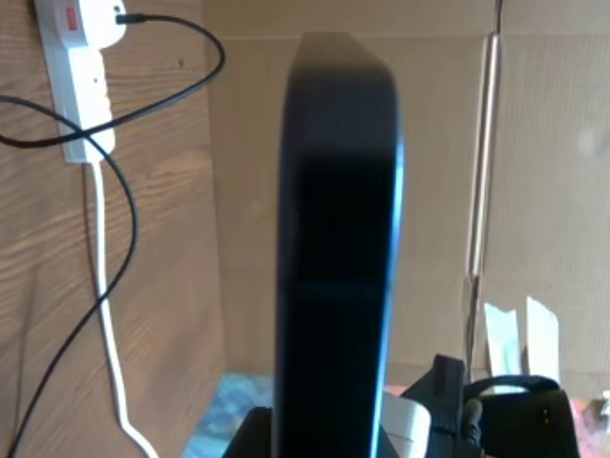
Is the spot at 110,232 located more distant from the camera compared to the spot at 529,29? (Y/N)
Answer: N
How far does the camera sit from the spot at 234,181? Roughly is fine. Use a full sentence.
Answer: The distance between the camera and the spot at 234,181 comes out to 38 inches.
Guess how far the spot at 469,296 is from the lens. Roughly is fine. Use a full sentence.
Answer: The camera sees the spot at 469,296 at a depth of 38 inches.
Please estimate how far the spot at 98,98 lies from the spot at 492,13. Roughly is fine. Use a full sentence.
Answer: The distance separating the spot at 98,98 and the spot at 492,13 is roughly 23 inches.
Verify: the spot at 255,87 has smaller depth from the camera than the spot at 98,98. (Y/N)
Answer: N
